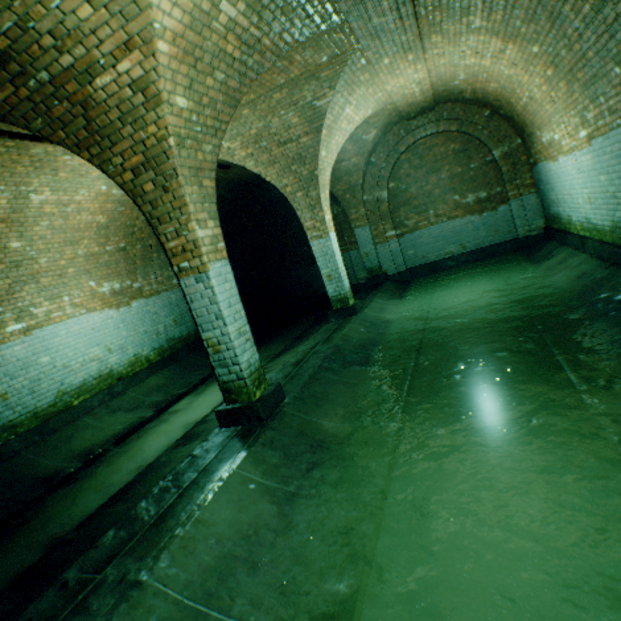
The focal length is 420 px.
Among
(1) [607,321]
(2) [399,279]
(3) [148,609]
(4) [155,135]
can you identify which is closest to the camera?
(3) [148,609]

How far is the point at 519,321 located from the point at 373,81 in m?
5.21

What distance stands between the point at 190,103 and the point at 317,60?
3.19 m

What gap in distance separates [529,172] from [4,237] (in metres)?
12.6

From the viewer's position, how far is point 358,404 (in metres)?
5.23

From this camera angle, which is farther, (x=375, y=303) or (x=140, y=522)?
(x=375, y=303)

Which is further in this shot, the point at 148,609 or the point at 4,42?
the point at 4,42

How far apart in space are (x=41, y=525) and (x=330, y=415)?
3.81m

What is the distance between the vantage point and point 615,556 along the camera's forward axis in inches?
98.6

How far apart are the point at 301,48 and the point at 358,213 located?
7.56 m

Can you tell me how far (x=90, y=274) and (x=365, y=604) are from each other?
868cm

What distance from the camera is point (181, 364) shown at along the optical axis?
1078cm

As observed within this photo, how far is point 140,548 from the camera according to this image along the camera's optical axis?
2991 mm

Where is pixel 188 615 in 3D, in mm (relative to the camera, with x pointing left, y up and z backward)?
(748, -1852, -2504)

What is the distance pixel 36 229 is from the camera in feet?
24.7

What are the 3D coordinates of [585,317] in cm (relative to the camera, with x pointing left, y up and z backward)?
(-357, -10, -584)

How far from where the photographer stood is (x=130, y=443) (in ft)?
23.0

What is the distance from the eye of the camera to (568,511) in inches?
115

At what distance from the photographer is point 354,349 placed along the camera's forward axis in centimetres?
725

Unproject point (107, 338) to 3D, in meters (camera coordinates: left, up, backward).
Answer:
(4.59, -0.64, -9.17)

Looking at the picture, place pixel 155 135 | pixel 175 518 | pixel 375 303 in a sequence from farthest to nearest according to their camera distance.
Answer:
pixel 375 303 → pixel 155 135 → pixel 175 518

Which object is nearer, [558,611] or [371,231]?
[558,611]

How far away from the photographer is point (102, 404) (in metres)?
8.41
